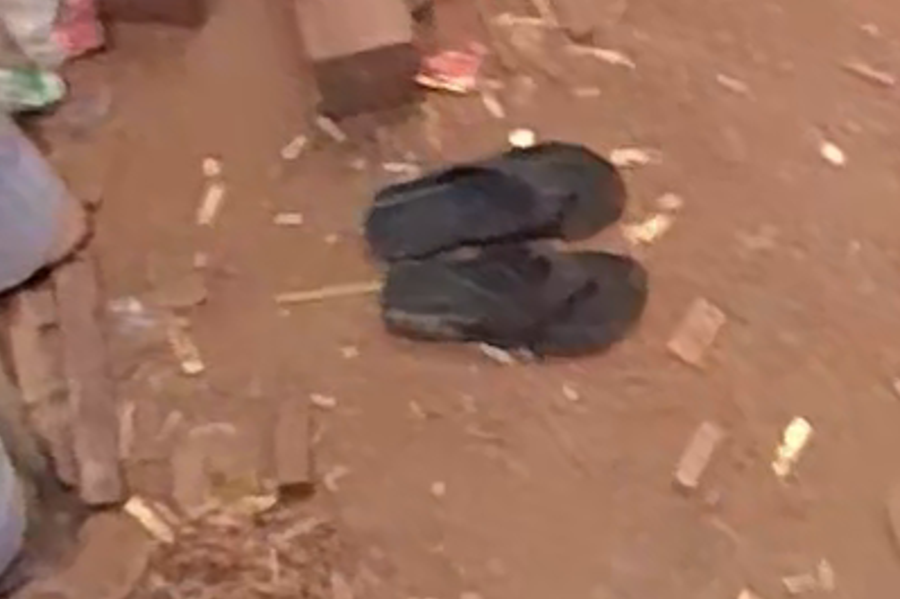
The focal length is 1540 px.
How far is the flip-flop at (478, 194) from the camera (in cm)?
166.1
